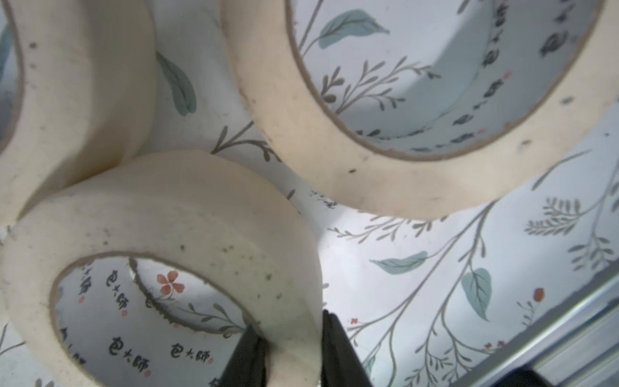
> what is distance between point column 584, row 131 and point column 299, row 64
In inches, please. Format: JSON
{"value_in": 3.5}
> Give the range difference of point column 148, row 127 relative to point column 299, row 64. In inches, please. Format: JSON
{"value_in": 1.1}
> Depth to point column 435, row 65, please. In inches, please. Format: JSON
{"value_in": 4.1}
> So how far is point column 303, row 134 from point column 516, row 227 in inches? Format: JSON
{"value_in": 4.8}
